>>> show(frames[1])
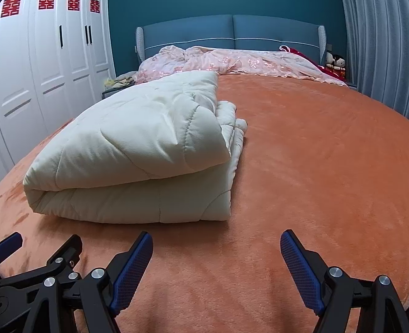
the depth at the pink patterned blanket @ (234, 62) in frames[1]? ~1.28 meters
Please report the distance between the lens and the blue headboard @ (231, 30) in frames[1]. ~1.50 meters
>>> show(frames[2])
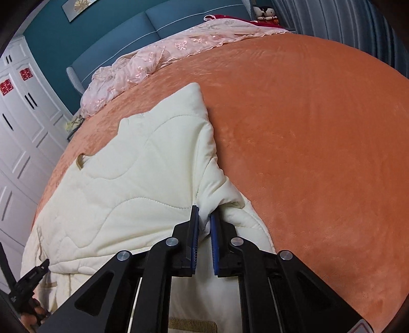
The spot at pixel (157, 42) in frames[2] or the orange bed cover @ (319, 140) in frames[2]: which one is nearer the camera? the orange bed cover @ (319, 140) in frames[2]
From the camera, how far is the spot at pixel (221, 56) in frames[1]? ~1.33 meters
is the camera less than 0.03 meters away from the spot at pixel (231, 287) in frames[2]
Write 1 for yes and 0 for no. 0
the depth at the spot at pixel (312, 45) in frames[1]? ~1.44 meters
